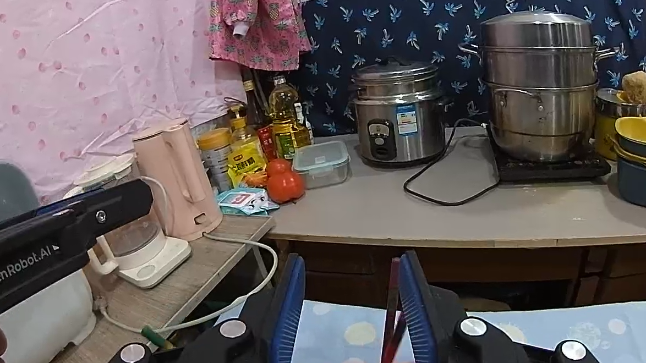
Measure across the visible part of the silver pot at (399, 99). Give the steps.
Actual span ≈ 23.9 cm
Opposite edges: (356, 119), (445, 102)
Apparent span = √((445 - 356)² + (119 - 102)²) = 91 px
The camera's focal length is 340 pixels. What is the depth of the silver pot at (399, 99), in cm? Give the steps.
Distance = focal length × actual span / apparent span = 340 × 23.9 / 91 = 89.3 cm
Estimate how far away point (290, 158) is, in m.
1.02
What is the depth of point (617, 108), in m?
0.66
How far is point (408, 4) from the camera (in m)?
0.95
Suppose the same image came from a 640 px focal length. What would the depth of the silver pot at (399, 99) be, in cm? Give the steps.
Distance = focal length × actual span / apparent span = 640 × 23.9 / 91 = 168.1 cm
